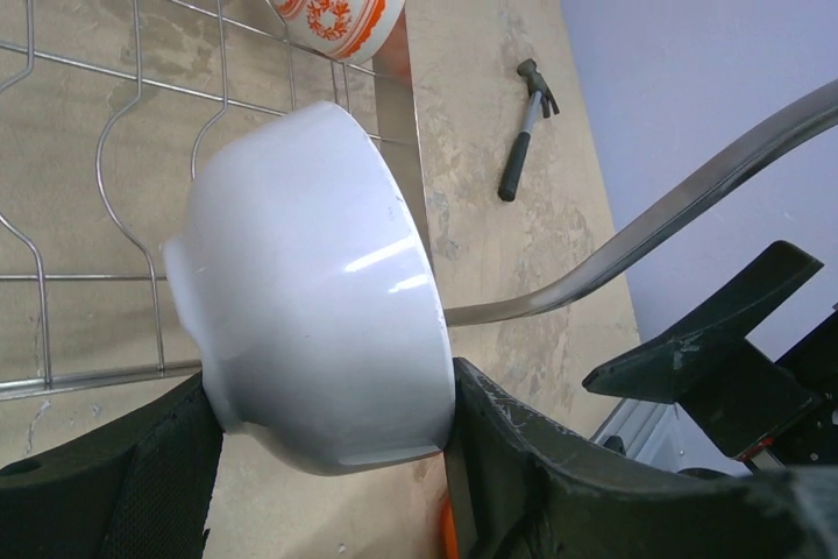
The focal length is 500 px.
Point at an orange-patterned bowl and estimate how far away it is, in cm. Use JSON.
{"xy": [342, 28], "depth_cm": 22.7}
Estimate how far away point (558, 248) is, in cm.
53.1
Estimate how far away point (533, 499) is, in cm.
7.6
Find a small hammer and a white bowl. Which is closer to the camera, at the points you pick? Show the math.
Small hammer: at (541, 99), depth ≈ 52.9 cm
White bowl: at (305, 290), depth ≈ 10.2 cm
Depths: 10.2 < 52.9
Closer to the camera: white bowl
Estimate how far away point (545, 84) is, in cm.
52.5
